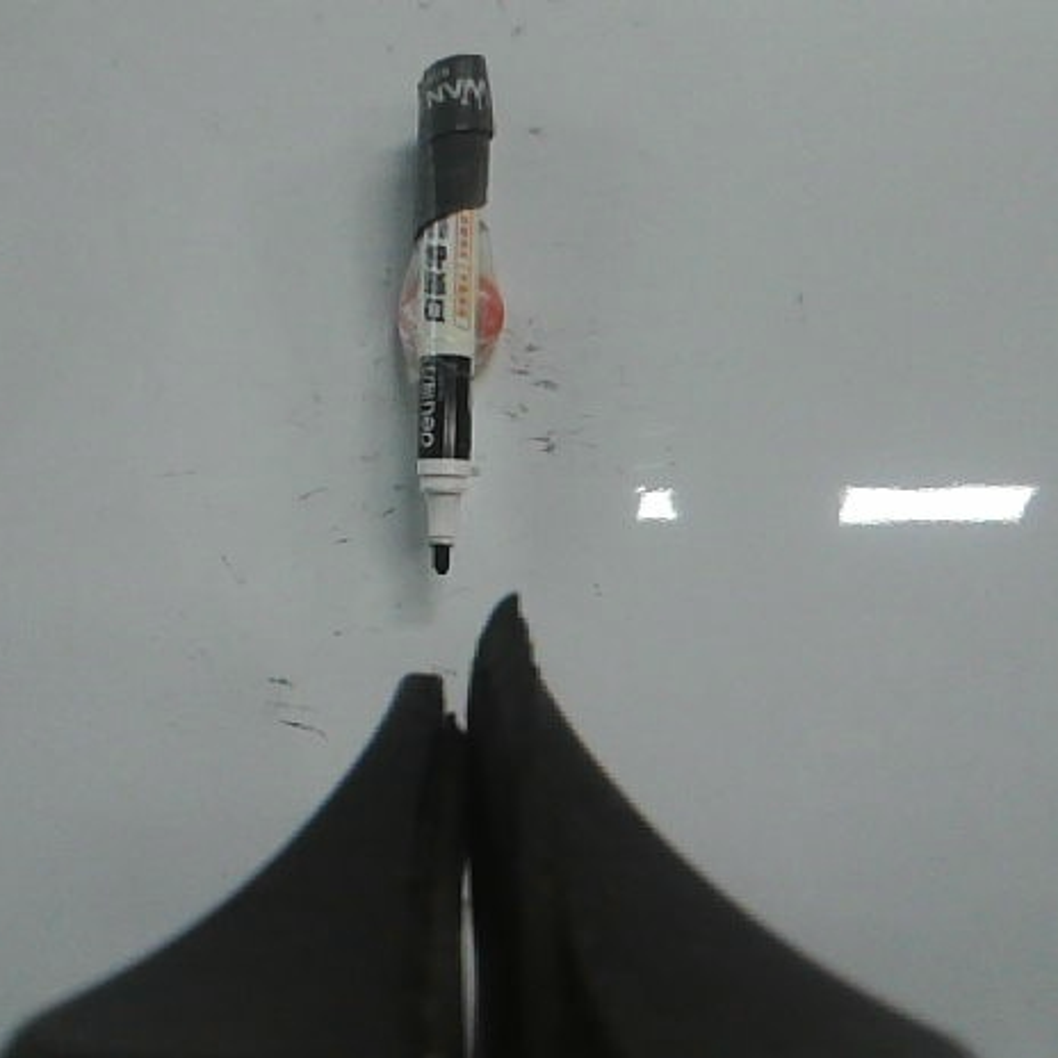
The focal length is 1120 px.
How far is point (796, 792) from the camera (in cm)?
30.5
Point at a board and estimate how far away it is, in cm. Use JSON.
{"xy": [17, 277], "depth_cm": 33.3}
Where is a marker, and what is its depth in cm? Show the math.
Location: (445, 318)
Opposite edges: (451, 58), (451, 550)
Size in pixels = 550 - 58 = 492 px
Physical size ≈ 13.1 cm
Distance from the camera = focal length × physical size / size in pixels = 1120 × 13.1 / 492 = 29.8 cm
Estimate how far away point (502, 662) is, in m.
0.118
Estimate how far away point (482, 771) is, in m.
0.112
